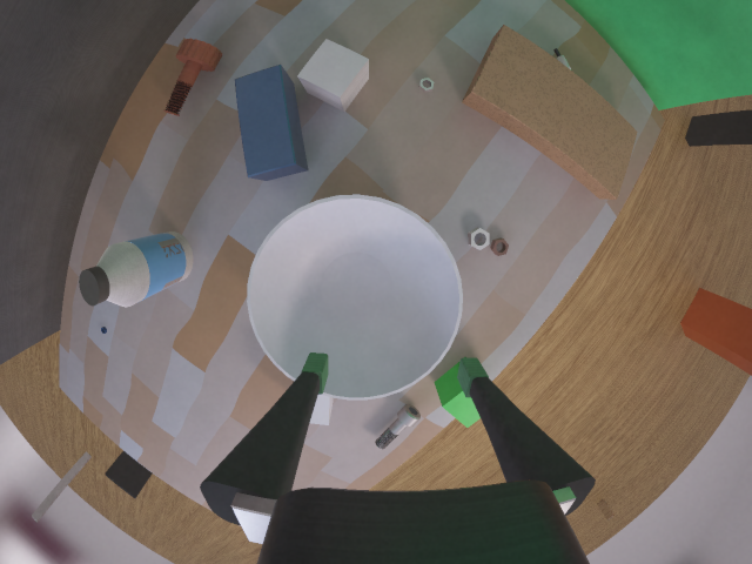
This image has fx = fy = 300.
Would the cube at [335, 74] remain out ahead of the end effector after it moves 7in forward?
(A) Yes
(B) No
B
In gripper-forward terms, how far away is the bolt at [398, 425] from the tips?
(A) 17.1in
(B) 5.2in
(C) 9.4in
B
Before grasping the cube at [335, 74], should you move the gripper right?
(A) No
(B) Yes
A
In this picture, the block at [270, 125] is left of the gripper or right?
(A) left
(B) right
A
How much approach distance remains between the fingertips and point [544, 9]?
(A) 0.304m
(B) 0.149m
B
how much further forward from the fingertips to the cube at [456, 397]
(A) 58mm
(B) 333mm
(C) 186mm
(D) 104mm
D
